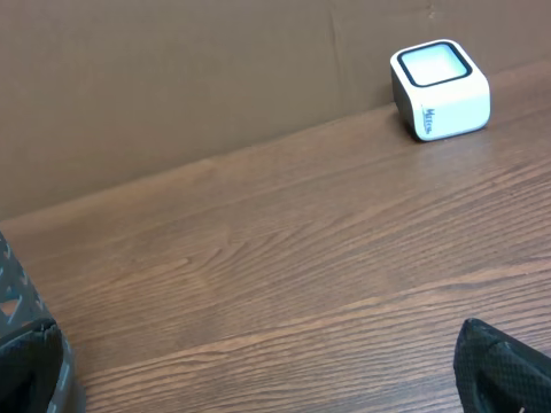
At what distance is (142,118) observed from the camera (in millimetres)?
589

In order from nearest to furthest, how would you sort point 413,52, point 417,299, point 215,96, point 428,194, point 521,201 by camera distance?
1. point 417,299
2. point 521,201
3. point 428,194
4. point 413,52
5. point 215,96

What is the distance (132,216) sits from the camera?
518 mm

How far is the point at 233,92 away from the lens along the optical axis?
0.585 meters

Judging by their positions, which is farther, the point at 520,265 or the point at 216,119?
the point at 216,119

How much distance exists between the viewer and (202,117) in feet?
1.967

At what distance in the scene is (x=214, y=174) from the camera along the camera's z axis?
561 mm

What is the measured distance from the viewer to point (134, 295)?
1.230 feet

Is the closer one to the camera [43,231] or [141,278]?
[141,278]

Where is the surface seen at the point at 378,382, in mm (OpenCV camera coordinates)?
(67, 115, 246)

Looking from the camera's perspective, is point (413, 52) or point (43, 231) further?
point (43, 231)

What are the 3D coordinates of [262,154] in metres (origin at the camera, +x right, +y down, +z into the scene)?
(-0.021, -0.081, 0.581)

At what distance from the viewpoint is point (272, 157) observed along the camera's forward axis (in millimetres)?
559

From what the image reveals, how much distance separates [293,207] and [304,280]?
12.0 centimetres

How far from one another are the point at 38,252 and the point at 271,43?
0.453 metres

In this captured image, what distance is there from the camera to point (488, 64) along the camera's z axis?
610 millimetres

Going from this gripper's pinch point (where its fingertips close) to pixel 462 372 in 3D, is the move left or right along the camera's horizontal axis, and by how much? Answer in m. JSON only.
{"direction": "right", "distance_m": 0.048}

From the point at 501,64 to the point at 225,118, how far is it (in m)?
0.449

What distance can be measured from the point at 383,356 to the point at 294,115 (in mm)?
439

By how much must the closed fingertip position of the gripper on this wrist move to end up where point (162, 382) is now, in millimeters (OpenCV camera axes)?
(-81, 102, 187)

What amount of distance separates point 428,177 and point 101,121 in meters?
0.489

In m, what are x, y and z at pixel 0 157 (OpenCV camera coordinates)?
(-0.462, -0.082, 0.595)

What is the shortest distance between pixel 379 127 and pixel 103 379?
0.465 metres

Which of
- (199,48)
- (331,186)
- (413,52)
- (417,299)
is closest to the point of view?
(417,299)

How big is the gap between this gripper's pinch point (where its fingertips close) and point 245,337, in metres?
0.217

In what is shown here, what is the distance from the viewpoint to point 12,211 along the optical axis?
646 millimetres

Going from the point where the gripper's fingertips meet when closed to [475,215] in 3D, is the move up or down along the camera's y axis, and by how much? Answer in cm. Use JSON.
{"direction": "up", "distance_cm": 2.6}
